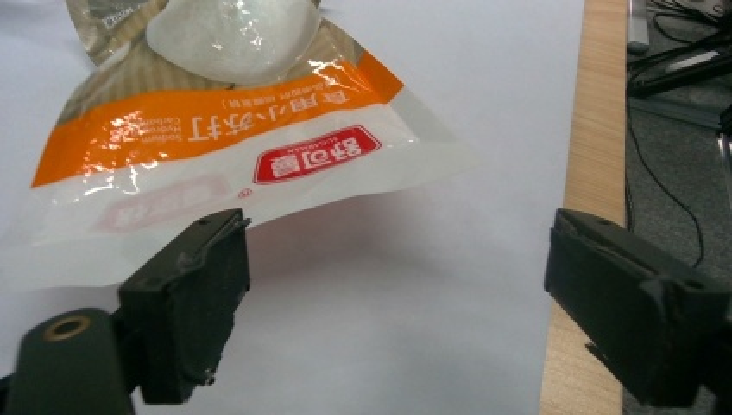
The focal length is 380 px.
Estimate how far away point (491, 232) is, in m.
0.175
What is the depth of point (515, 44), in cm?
24.3
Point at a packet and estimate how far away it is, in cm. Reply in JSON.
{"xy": [176, 146], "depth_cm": 15.2}
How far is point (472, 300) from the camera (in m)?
0.159
